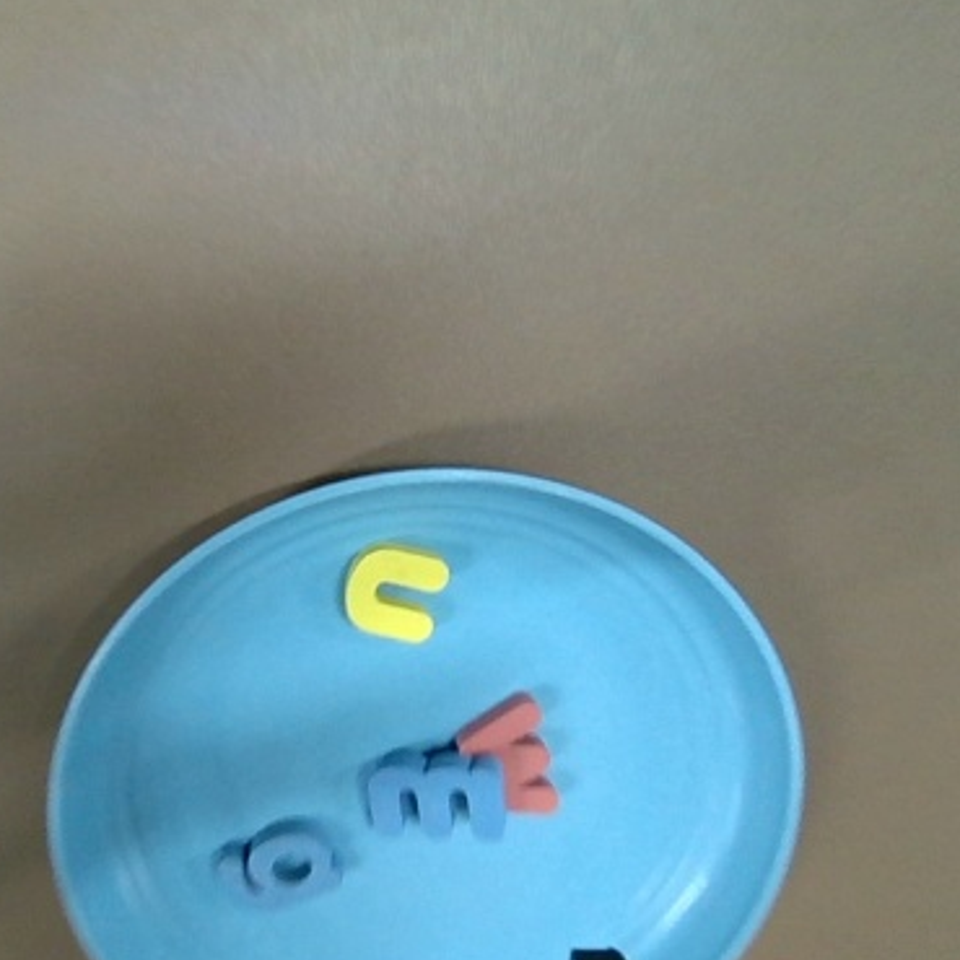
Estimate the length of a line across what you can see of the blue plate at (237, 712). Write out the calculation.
Actual size ≈ 19.5 cm
Opposite edges: (50, 792), (800, 792)
Size in the image = 800 - 50 = 750 px
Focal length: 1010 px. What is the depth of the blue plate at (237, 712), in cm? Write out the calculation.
Distance = focal length · actual size / size in the image = 1010 · 19.5 / 750 = 26.3 cm
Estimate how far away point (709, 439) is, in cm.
25.5
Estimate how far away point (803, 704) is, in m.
0.283
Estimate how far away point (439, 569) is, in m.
0.255
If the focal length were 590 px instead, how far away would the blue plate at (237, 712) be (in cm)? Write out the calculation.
Distance = focal length · actual size / size in the image = 590 · 19.5 / 750 = 15.3 cm
